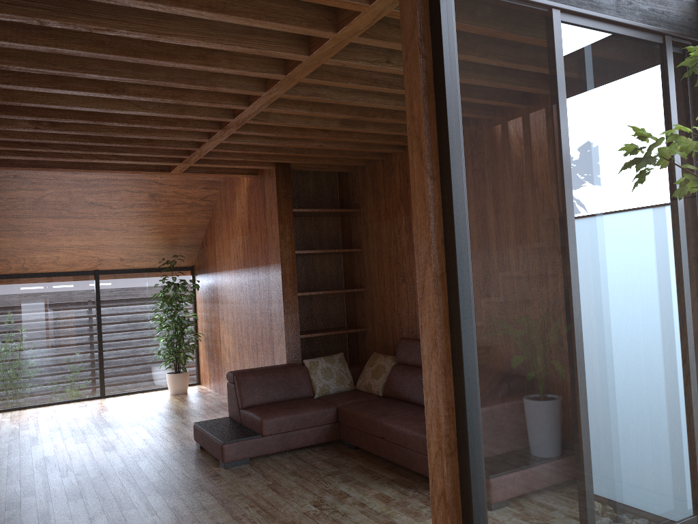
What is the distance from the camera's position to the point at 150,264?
7.61 meters

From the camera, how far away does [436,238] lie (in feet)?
6.75

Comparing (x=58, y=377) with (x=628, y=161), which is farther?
(x=58, y=377)

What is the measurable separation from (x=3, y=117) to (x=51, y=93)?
408 mm

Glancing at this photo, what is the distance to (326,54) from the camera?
2793 millimetres

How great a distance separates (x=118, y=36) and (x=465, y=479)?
232cm

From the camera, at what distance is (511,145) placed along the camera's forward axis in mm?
1813

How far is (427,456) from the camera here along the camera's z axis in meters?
3.62

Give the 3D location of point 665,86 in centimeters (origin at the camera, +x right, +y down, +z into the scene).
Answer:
(70, -41, 138)

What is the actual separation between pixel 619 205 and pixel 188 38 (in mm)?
1886

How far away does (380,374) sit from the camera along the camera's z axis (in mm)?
4883

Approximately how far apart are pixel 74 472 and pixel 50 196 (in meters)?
3.01

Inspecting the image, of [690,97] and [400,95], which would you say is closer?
[690,97]

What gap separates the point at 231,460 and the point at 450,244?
9.29ft

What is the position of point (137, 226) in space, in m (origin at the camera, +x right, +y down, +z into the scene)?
(-2.54, -0.44, 6.92)

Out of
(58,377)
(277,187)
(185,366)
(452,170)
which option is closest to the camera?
(452,170)

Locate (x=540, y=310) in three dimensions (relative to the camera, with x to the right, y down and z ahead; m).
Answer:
(0.52, 0.13, 1.74)

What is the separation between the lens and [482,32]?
1903 millimetres

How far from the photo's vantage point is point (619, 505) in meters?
1.54

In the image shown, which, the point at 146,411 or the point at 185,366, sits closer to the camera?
the point at 146,411

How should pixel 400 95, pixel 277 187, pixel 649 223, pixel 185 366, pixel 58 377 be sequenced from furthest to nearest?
pixel 185 366 > pixel 58 377 > pixel 277 187 > pixel 400 95 > pixel 649 223

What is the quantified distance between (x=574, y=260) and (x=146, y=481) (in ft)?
11.2

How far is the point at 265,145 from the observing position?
477 centimetres
